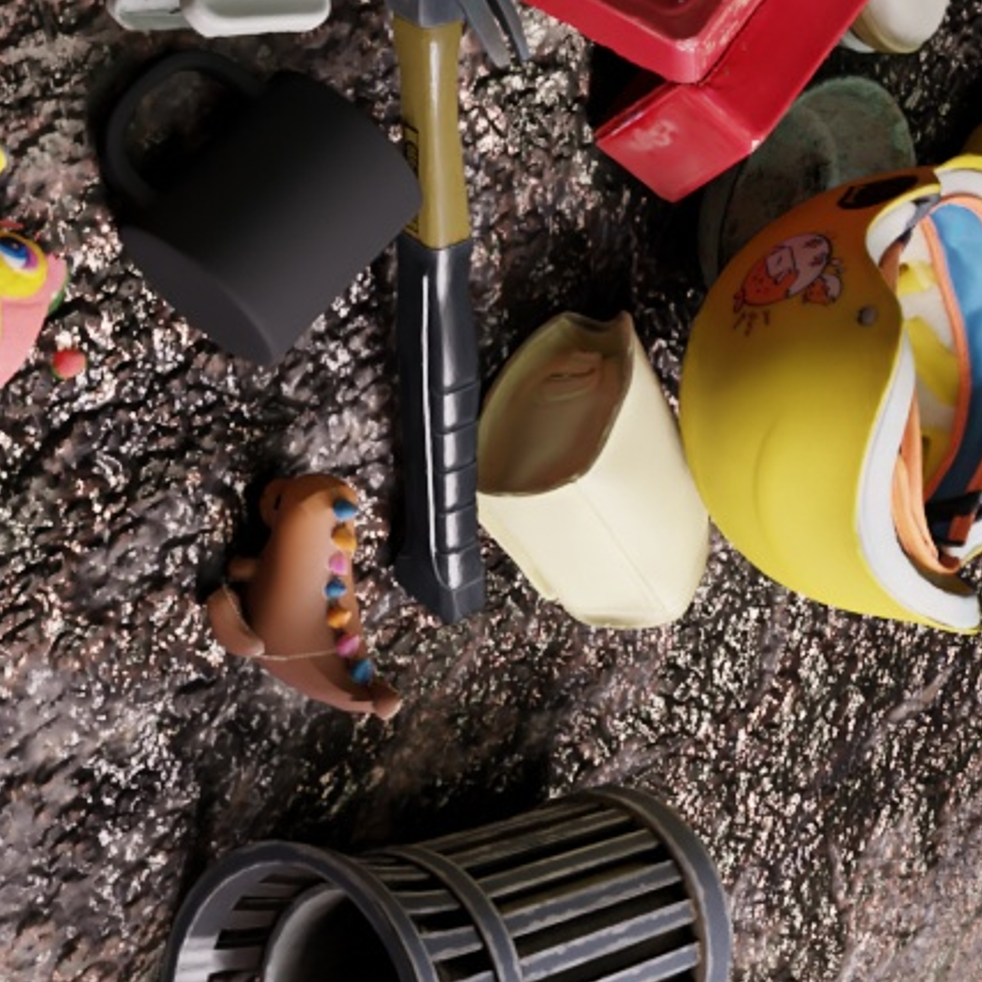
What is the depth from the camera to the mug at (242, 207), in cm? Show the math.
Edges: (133, 79), (348, 286)
True size across the line of sight: about 11.5 cm
Size in pixels = sqrt((348 - 133)^2 + (286 - 79)^2) = 298 px
Focal length: about 2110 px
Depth = focal length * true size / size in pixels = 2110 * 11.5 / 298 = 81.4 cm
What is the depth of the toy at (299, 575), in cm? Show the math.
Edges: (329, 473), (329, 706)
True size across the line of sight: about 9.7 cm
Size in pixels = 706 - 473 = 233 px
Depth = focal length * true size / size in pixels = 2110 * 9.7 / 233 = 87.8 cm
